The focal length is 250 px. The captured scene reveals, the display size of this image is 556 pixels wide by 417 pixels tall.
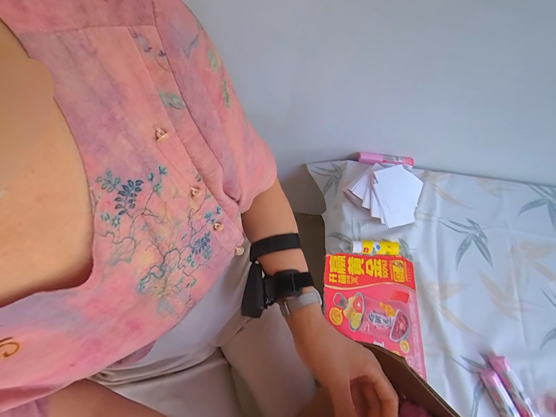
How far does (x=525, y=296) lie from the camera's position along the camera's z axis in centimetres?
55.6

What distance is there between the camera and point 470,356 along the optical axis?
51.3cm

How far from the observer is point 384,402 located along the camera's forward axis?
0.975 ft

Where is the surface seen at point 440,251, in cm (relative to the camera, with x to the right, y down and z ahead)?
(38.2, 10.1, 59.6)

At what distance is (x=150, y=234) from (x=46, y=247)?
65 millimetres

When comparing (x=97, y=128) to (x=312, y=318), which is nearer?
(x=97, y=128)

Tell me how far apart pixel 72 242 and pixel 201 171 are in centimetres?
10.8

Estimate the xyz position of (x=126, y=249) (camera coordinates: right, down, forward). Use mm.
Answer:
(-122, 33, 204)

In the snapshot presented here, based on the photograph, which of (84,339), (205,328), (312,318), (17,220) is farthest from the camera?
(205,328)

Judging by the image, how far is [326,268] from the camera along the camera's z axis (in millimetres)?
582

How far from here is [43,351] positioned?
0.19 meters

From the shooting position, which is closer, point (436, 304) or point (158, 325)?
point (158, 325)

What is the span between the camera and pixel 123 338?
0.24 metres

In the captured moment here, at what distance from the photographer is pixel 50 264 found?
0.562 feet

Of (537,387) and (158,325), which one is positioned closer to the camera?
(158,325)

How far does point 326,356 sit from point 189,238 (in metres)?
0.21

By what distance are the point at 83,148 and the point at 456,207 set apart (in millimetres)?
744

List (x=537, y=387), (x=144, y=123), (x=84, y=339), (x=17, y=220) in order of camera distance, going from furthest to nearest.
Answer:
(x=537, y=387) > (x=84, y=339) > (x=144, y=123) > (x=17, y=220)

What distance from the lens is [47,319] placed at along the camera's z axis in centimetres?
18.3

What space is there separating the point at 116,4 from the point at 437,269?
67.8cm

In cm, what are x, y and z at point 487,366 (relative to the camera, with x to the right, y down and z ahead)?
(41.6, 31.4, 50.4)

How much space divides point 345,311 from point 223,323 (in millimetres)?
270

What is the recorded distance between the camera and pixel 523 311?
543 mm
